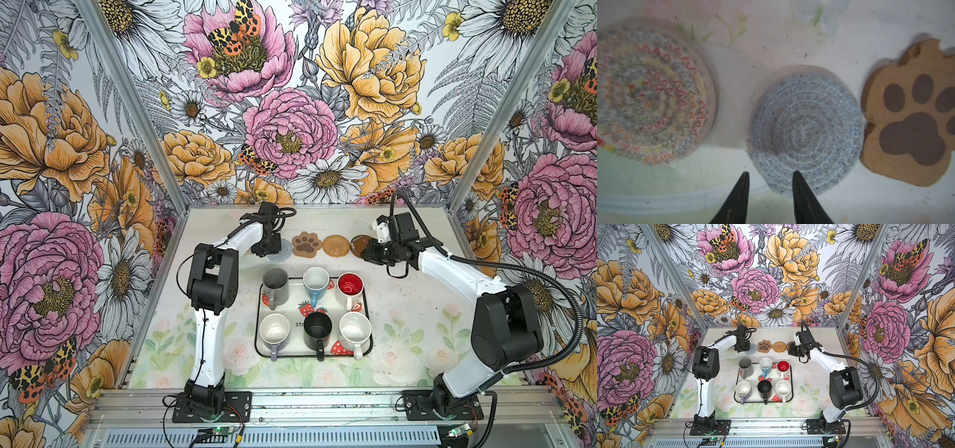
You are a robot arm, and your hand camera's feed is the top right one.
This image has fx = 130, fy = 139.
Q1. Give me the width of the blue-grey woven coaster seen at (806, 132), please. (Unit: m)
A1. 0.11 metres

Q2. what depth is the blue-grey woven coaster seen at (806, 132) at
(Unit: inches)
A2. 4 inches

